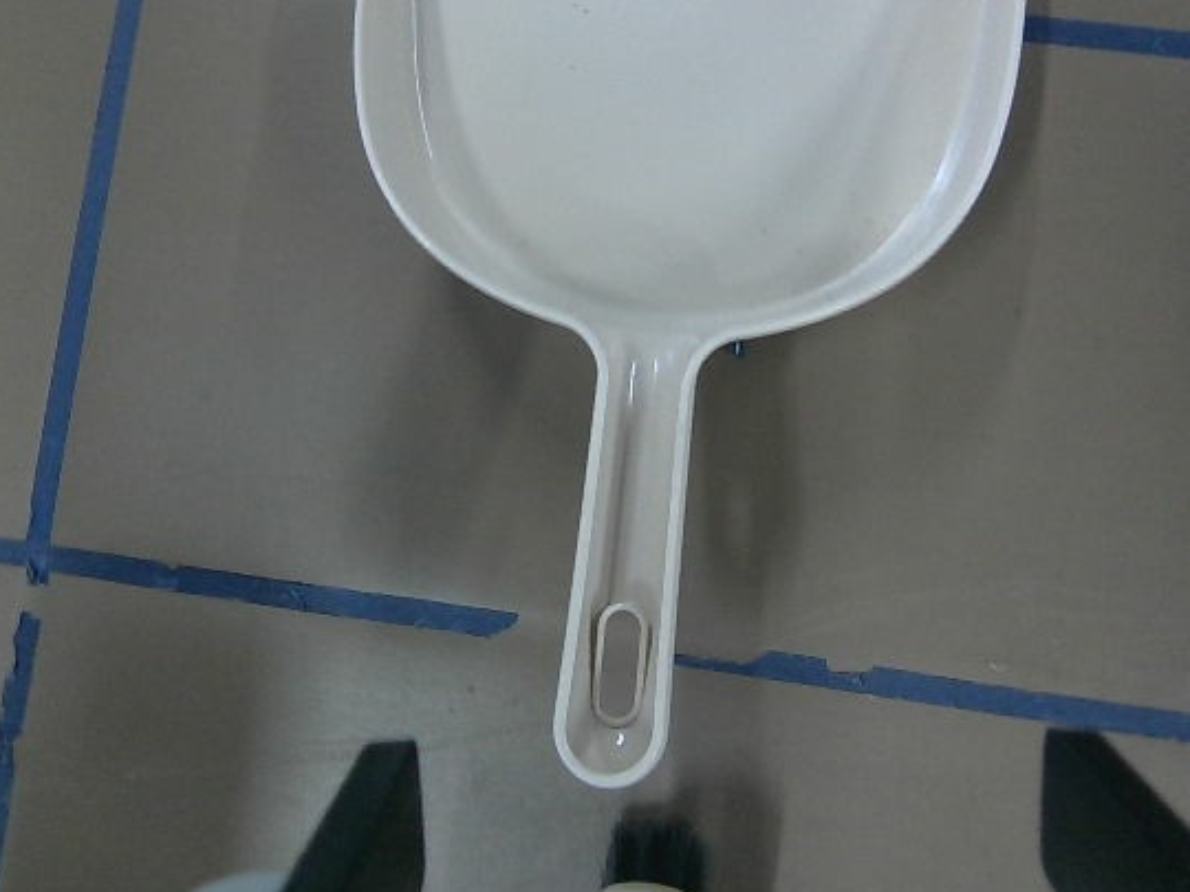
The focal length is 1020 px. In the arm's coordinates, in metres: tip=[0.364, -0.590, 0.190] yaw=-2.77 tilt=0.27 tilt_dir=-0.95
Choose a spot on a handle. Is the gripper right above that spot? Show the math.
Handle: pixel (615, 664)
Spot straight below the gripper: (726, 640)
Offset right in the image ≈ -0.031 m
Offset up in the image ≈ 0.001 m
Image right, in the arm's axes = (cos(yaw), sin(yaw)) = (cos(-2.77), sin(-2.77)) = (-0.932, -0.363)
Image up, in the arm's axes = (-sin(yaw), cos(yaw)) = (0.363, -0.932)
Move = offset right · image right + offset up · image up = -0.031 · (-0.932, -0.363) + 0.001 · (0.363, -0.932) = (0.029, 0.010) m
Target = tip + move = (0.364, -0.590) + (0.029, 0.010) = (0.393, -0.580) m
Length of the move = √(0.029² + 0.010²) = 0.031 m
Lined up (within 0.02 m)? 0.031 ≥ 0.02, so no
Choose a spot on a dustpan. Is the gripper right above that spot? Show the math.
Dustpan: pixel (684, 135)
Spot straight below the gripper: (726, 640)
Offset right in the image ≈ -0.009 m
Offset up in the image ≈ 0.184 m
Image right, in the arm's axes = (cos(yaw), sin(yaw)) = (cos(-2.77), sin(-2.77)) = (-0.932, -0.363)
Image up, in the arm's axes = (-sin(yaw), cos(yaw)) = (0.363, -0.932)
Move = offset right · image right + offset up · image up = -0.009 · (-0.932, -0.363) + 0.184 · (0.363, -0.932) = (0.075, -0.168) m
Target = tip + move = (0.364, -0.590) + (0.075, -0.168) = (0.439, -0.758) m
Length of the move = √(0.075² + (-0.168)²) = 0.184 m
Lined up (within 0.02 m)? 0.184 ≥ 0.02, so no
